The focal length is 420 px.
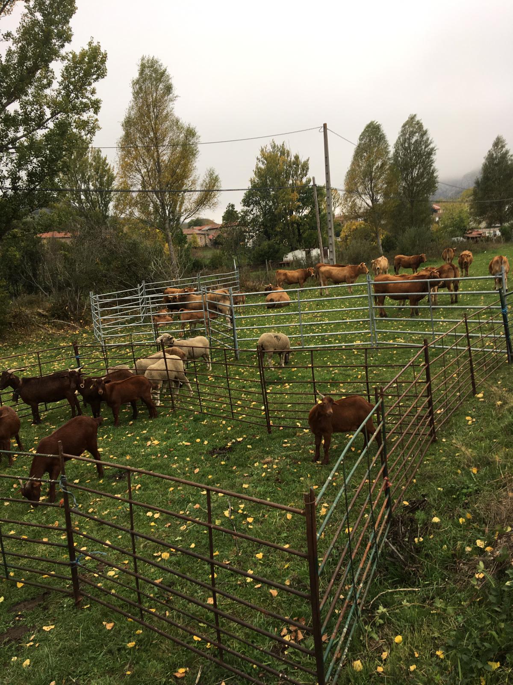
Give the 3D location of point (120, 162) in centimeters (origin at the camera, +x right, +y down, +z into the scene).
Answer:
(-901, -1193, 2792)

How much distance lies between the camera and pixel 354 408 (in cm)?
598

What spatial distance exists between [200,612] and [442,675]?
80.5 inches

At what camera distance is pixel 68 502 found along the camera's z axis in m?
3.85

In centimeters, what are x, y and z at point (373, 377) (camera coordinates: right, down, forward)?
(251, 75, 902)

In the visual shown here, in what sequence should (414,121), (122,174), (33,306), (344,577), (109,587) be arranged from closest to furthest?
(344,577) → (109,587) → (33,306) → (122,174) → (414,121)

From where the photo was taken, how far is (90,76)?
20031mm

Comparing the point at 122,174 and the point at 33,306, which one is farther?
the point at 122,174

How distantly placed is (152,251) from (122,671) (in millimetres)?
25278

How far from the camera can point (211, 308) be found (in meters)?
17.4

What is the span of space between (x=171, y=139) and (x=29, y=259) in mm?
12083

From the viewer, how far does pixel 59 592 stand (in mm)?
4348

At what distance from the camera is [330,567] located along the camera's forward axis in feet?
13.5

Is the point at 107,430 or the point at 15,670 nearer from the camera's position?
the point at 15,670

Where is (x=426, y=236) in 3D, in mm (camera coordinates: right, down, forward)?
(14934, -9284, 37062)

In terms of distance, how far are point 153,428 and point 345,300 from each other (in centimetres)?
1289

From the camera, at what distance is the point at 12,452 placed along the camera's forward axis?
4.02 m

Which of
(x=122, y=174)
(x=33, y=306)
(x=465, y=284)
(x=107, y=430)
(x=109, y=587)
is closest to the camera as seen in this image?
(x=109, y=587)

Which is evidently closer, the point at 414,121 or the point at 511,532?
the point at 511,532

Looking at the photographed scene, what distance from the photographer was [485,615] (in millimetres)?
2998

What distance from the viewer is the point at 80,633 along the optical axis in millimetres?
3723

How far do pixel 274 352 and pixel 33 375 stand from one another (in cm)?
814

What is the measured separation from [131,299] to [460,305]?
17.8 metres
